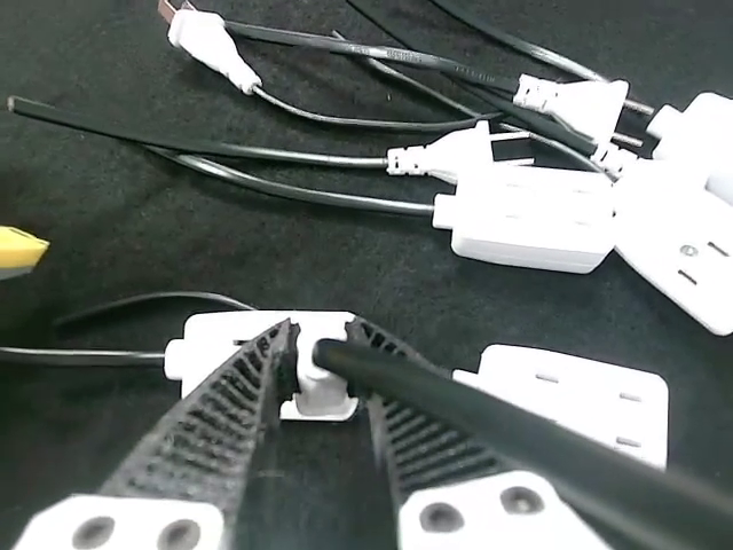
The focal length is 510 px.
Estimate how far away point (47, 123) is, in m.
0.194
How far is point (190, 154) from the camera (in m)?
0.190
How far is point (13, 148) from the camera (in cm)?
18.9
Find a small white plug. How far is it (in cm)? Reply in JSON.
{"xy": [459, 151], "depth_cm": 18.4}
